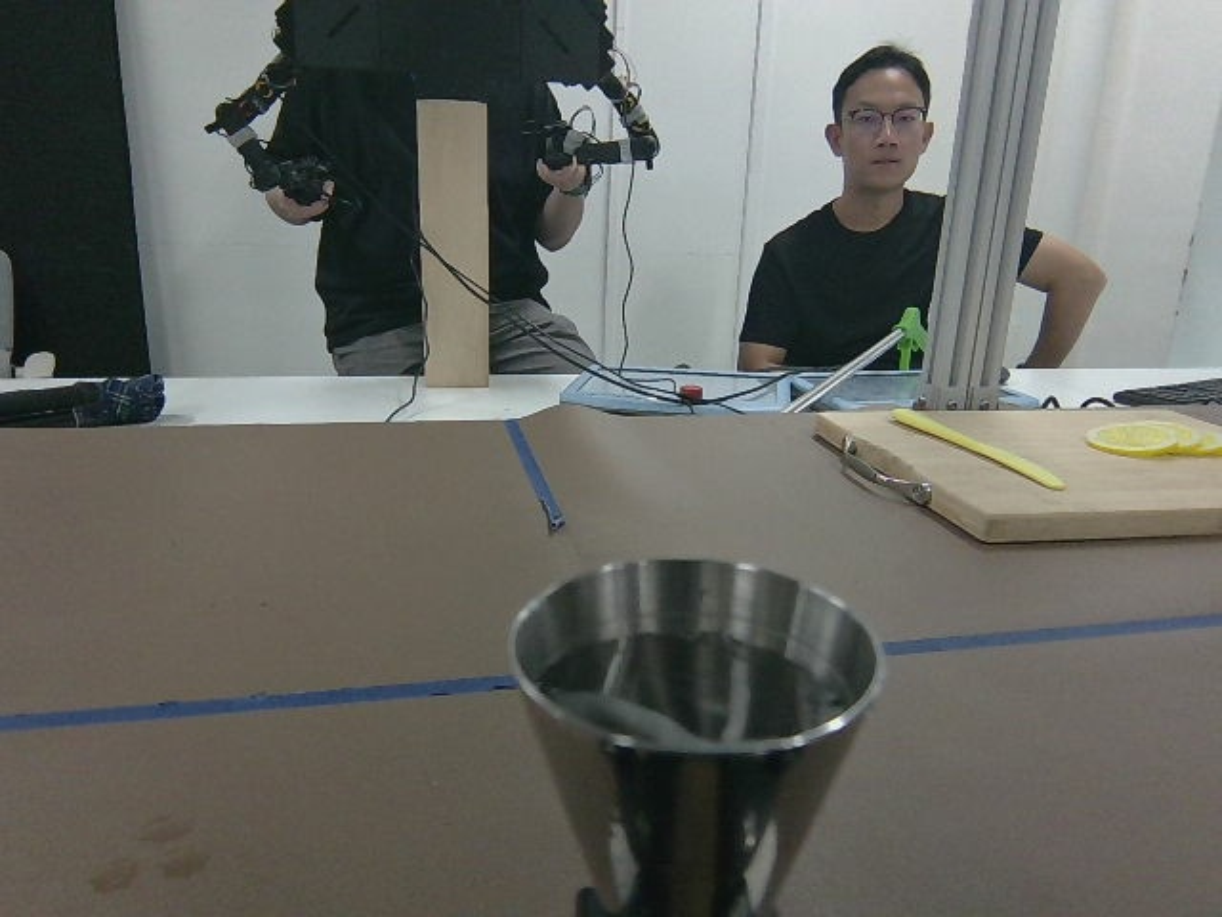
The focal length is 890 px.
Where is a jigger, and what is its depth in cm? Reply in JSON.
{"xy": [697, 692], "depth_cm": 14.3}
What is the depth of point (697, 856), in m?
0.11
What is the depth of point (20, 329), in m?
2.15
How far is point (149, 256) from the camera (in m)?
2.29
